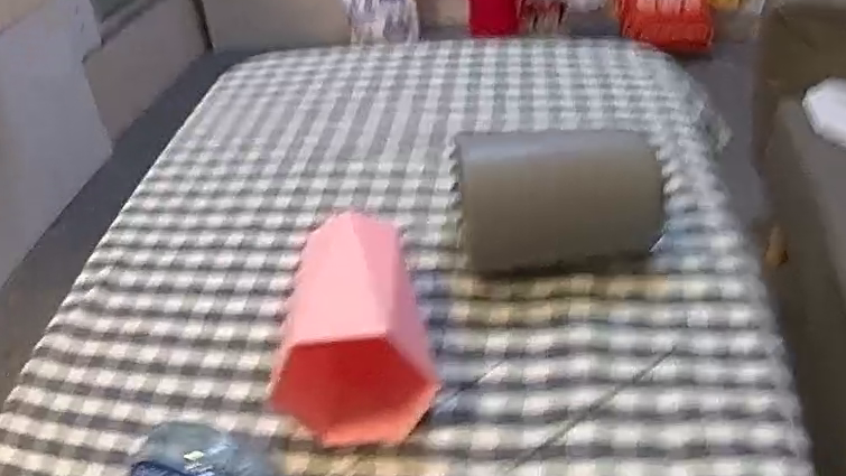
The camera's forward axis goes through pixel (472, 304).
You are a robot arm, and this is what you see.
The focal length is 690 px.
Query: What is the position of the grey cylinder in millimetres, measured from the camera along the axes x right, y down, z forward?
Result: [40, -50, 319]
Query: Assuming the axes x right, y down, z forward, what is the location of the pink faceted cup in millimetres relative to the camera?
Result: [-42, 12, 250]
